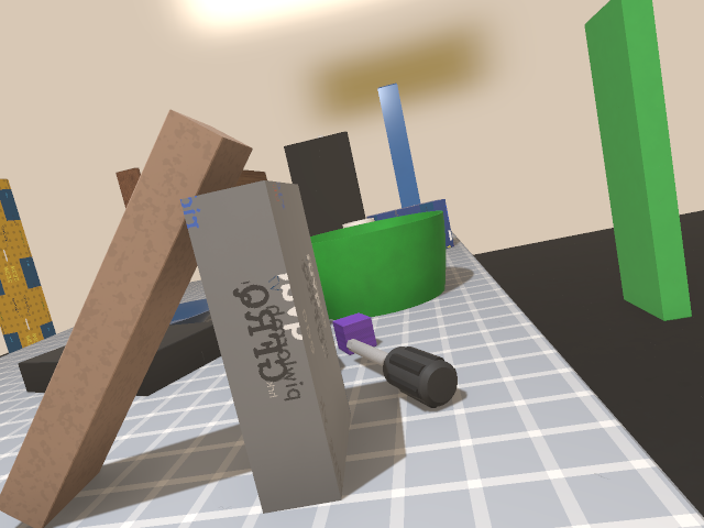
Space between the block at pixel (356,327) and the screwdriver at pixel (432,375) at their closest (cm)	1.6 cm
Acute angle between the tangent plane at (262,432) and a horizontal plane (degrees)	90°
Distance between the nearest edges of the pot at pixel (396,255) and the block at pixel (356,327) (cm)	7.0 cm
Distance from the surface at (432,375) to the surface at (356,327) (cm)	13.8 cm
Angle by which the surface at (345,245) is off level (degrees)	86°
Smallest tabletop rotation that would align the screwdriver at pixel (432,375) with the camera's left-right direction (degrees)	65°
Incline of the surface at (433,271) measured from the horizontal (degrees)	79°
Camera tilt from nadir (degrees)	82°
